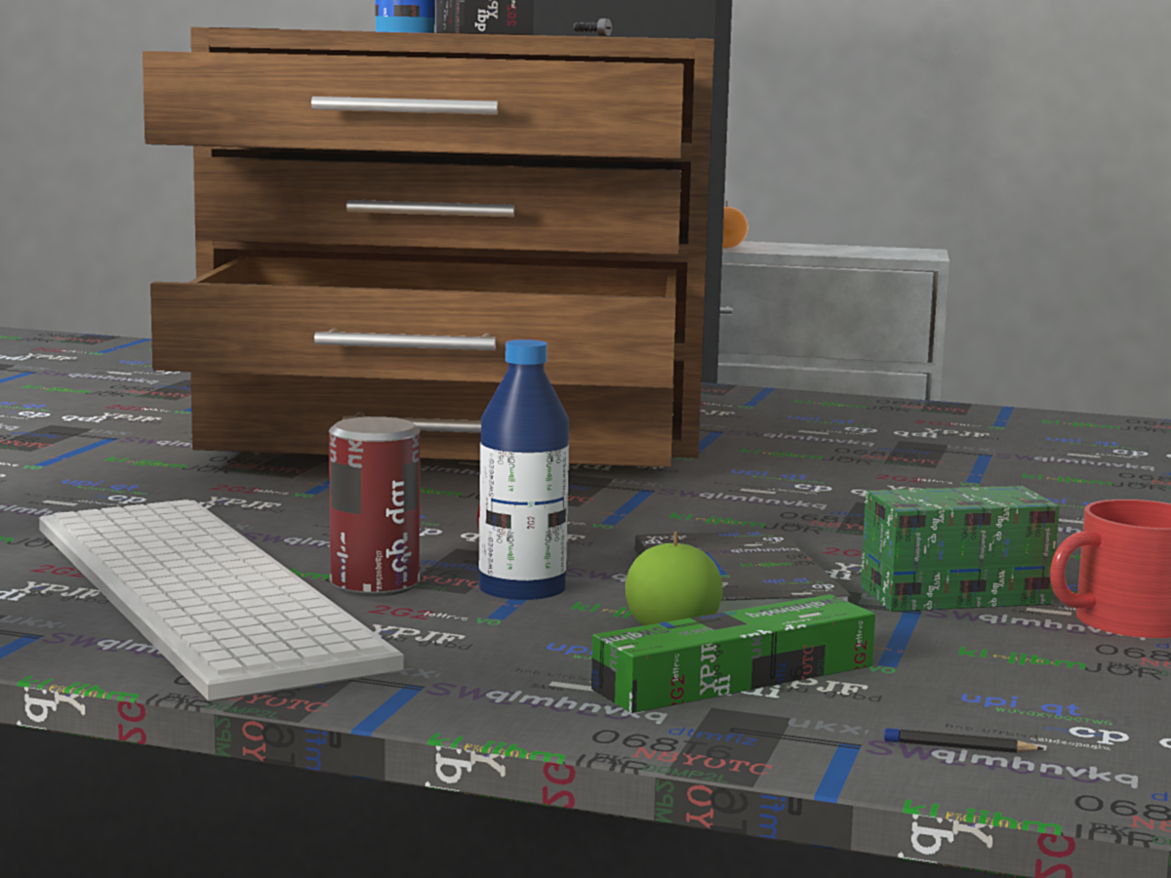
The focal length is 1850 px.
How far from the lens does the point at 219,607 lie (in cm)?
126.2

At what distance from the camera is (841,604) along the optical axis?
1.234 m

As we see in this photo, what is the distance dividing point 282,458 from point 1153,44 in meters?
2.607

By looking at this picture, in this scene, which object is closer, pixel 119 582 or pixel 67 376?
pixel 119 582

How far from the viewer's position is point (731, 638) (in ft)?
3.802

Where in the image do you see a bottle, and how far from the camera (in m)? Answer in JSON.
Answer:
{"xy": [524, 481], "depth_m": 1.332}

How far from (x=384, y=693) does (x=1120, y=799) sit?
1.455ft

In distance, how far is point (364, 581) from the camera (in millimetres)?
1344

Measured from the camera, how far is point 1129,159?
12.575 ft

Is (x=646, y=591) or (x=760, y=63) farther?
(x=760, y=63)

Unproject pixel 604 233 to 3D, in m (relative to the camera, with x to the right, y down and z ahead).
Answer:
(0.017, -0.187, 1.680)

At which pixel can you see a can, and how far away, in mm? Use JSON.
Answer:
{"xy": [375, 505], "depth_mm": 1332}

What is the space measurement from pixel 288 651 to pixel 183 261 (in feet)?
10.414

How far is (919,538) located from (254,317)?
597 millimetres

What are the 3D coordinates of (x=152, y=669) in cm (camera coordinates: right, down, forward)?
(-27.8, 14.8, 118.7)

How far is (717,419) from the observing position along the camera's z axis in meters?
2.006

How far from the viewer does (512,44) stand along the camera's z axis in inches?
68.63

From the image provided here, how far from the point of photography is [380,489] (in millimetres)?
1330

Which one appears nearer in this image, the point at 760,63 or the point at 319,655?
the point at 319,655
